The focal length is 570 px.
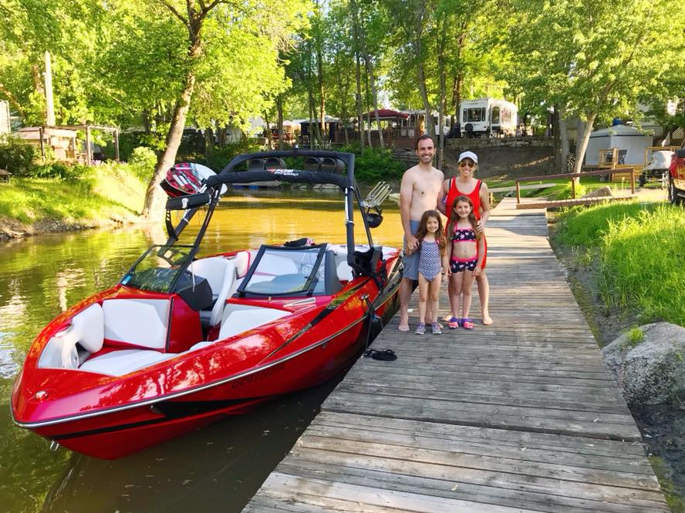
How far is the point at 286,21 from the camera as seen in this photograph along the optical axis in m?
19.7

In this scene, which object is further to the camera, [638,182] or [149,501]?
[638,182]

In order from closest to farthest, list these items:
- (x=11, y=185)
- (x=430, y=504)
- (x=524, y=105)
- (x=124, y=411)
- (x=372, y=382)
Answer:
(x=430, y=504) → (x=124, y=411) → (x=372, y=382) → (x=11, y=185) → (x=524, y=105)

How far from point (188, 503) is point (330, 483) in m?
1.29

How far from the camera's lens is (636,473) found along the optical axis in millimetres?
3137

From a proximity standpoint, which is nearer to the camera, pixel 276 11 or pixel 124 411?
pixel 124 411

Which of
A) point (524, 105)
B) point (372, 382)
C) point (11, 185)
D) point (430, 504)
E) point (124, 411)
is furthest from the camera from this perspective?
point (524, 105)

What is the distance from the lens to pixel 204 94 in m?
20.4

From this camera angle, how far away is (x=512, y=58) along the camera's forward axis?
1085 inches

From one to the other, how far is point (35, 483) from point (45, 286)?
6830mm

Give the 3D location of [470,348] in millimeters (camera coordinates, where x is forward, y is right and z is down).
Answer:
(5297, 1188, 857)

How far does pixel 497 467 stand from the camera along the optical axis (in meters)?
3.27

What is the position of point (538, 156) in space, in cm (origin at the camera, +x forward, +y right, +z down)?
(3311, 1137, -582)

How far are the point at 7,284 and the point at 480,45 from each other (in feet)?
86.3

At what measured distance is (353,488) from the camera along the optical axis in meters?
3.10

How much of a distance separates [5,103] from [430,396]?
26.6 metres

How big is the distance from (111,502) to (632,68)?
1972 cm

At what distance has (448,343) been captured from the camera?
5427mm

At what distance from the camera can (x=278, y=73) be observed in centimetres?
2112

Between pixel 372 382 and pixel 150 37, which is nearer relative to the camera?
pixel 372 382

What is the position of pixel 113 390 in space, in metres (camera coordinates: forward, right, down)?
(3.79, -1.54, 0.90)

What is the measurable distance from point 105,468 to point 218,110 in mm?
18255

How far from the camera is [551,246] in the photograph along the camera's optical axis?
1156 cm
